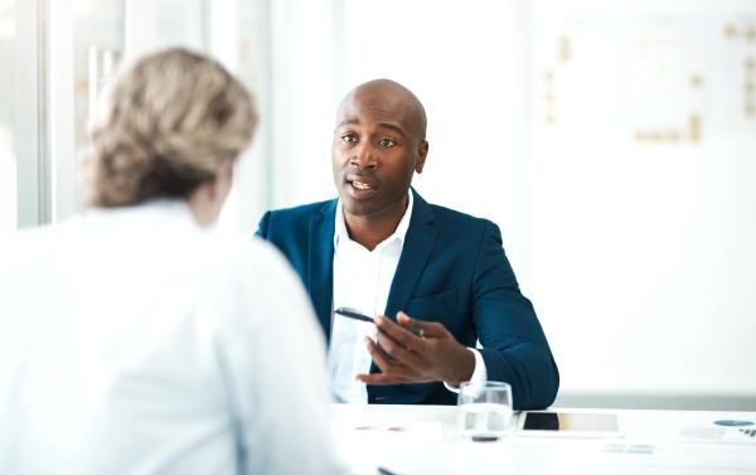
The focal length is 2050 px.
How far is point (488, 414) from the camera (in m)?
4.15
